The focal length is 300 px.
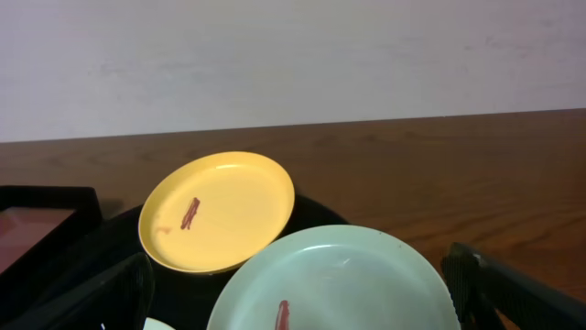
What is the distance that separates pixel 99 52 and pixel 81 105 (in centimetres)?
13.4

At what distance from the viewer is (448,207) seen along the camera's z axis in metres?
0.354

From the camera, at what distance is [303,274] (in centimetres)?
27.1

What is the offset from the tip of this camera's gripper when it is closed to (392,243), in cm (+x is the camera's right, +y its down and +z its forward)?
(9.2, 3.7, 17.3)

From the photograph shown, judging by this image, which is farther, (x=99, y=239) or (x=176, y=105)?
(x=176, y=105)

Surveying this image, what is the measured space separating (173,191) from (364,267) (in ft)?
0.843

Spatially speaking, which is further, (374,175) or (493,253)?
(374,175)

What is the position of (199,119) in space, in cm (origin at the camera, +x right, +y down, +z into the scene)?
(-19.1, -9.2, 62.4)

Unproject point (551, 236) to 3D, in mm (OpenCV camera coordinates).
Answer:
(268, 74, 302)

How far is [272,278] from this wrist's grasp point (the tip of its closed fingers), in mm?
191

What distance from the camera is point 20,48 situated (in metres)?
0.576

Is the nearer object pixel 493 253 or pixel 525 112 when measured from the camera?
pixel 493 253

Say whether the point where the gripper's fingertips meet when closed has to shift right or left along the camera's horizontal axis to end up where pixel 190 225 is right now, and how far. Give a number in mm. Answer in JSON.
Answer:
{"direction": "left", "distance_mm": 116}

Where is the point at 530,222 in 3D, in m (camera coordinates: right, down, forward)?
(0.263, 0.064, 0.321)

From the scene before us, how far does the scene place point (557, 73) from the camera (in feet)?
1.738

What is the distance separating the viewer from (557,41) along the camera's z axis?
0.505 m

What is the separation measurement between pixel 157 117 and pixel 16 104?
313 mm

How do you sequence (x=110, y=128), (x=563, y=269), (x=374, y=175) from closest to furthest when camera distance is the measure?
(x=563, y=269) → (x=374, y=175) → (x=110, y=128)

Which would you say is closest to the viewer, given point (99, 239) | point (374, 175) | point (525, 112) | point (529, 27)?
point (99, 239)

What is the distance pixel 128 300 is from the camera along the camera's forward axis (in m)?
0.083

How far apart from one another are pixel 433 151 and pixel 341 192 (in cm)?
18.4

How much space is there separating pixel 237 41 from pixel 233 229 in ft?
1.192

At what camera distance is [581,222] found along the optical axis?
0.314 m

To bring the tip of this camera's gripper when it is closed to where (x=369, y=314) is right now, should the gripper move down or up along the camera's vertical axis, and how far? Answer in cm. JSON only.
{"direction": "down", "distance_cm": 8.6}

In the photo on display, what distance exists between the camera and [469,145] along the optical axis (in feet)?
1.565

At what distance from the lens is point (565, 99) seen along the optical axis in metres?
0.552

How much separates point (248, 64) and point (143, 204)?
12.56 inches
